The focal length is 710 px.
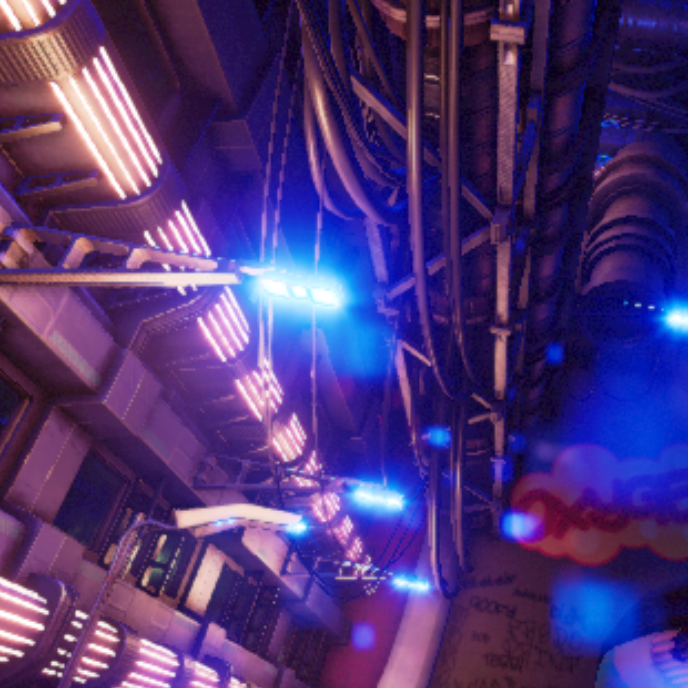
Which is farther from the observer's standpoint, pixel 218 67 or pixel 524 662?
pixel 524 662

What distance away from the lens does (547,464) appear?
2140cm

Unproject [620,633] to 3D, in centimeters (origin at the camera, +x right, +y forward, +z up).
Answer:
(876, 2029, -919)

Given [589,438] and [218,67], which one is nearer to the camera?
[218,67]

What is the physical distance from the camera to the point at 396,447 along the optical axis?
2500 cm

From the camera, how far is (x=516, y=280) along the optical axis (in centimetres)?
1169

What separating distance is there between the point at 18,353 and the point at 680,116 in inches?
1560

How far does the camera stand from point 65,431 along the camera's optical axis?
364 inches

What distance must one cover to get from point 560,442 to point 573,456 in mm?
624

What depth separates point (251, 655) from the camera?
14497 mm

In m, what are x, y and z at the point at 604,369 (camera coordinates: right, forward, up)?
(8.79, 22.95, -0.87)

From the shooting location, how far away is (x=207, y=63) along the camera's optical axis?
10752 mm

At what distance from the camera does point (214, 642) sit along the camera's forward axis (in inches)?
489

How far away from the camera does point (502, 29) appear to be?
7.51 meters

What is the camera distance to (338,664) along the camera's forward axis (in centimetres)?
2109

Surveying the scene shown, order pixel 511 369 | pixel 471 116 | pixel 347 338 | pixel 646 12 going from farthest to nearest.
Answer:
pixel 646 12, pixel 347 338, pixel 511 369, pixel 471 116

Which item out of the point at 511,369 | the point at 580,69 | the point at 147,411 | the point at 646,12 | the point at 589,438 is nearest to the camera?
the point at 147,411

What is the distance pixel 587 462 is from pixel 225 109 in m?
15.2

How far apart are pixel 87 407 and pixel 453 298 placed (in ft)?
15.2

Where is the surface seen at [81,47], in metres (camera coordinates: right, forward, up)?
(-2.17, 7.32, 2.46)

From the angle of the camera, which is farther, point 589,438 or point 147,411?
point 589,438

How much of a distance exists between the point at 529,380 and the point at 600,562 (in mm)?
6347

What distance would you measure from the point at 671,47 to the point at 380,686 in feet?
135
